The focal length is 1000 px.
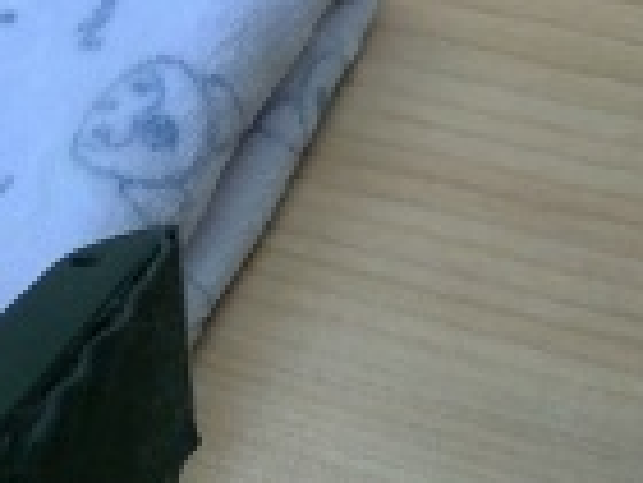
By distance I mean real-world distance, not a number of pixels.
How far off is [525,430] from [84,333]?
7.5 cm

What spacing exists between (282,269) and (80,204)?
0.116 ft

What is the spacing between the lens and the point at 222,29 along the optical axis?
0.148 metres

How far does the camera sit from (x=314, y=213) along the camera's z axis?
0.165 metres

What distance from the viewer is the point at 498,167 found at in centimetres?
16.2

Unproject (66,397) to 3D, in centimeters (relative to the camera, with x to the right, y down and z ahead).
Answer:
(-1.7, 1.1, 7.3)

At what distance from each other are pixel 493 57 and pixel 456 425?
71mm

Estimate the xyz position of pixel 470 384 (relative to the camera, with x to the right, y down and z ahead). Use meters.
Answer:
(0.022, 0.020, 0.142)

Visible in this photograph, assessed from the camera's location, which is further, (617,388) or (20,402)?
(617,388)

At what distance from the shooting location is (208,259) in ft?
0.492

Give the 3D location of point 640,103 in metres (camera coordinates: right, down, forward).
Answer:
(0.054, -0.023, 0.164)

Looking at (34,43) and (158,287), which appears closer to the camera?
(158,287)

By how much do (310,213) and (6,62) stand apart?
0.054 meters

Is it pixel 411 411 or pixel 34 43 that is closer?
pixel 411 411

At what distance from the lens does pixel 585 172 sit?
6.22 inches

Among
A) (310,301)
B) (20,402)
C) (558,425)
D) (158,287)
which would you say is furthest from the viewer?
(310,301)

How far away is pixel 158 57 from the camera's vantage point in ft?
0.487

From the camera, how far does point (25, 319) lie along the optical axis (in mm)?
82

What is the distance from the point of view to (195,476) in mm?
143

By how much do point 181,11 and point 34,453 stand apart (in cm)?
9.7

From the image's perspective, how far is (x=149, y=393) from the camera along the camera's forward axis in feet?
0.292

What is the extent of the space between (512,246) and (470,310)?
1.3 cm

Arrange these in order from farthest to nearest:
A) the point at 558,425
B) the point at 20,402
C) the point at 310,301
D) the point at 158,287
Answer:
the point at 310,301, the point at 558,425, the point at 158,287, the point at 20,402
